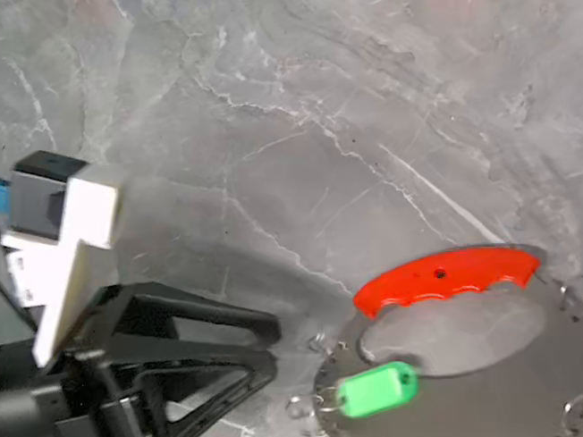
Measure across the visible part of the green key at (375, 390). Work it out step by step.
Real size ≈ 4.8 cm
Edges: (338, 403), (417, 376)
Size in pixels = √((417 - 338)² + (403 - 376)²) = 83 px
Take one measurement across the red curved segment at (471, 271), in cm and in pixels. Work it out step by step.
Real size ≈ 11.5 cm
Edges: (354, 296), (539, 258)
Size in pixels = √((539 - 354)² + (296 - 258)²) = 189 px
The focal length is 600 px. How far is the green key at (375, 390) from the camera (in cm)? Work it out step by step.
Depth = focal length · real size / size in pixels = 600 · 4.8 / 83 = 34.7 cm
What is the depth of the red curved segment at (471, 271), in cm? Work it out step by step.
Depth = focal length · real size / size in pixels = 600 · 11.5 / 189 = 36.5 cm
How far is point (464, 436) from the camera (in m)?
0.334
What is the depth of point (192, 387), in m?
0.330
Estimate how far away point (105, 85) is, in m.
0.579
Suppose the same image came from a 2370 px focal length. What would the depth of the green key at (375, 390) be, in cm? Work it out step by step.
Depth = focal length · real size / size in pixels = 2370 · 4.8 / 83 = 137.1 cm
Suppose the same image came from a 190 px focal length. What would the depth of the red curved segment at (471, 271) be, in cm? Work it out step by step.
Depth = focal length · real size / size in pixels = 190 · 11.5 / 189 = 11.6 cm
